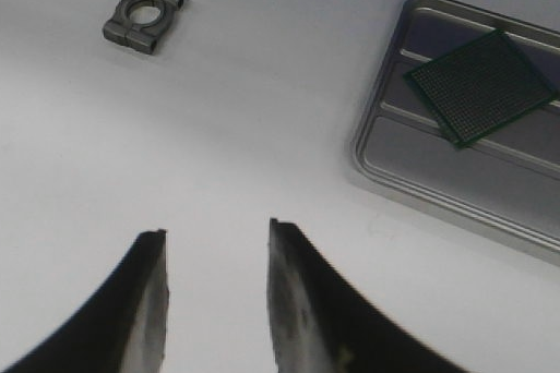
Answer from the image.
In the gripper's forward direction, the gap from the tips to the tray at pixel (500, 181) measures 193 millimetres.
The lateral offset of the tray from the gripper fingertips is 170 millimetres to the right.
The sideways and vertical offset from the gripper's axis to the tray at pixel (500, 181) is 170 millimetres to the right and 76 millimetres down.
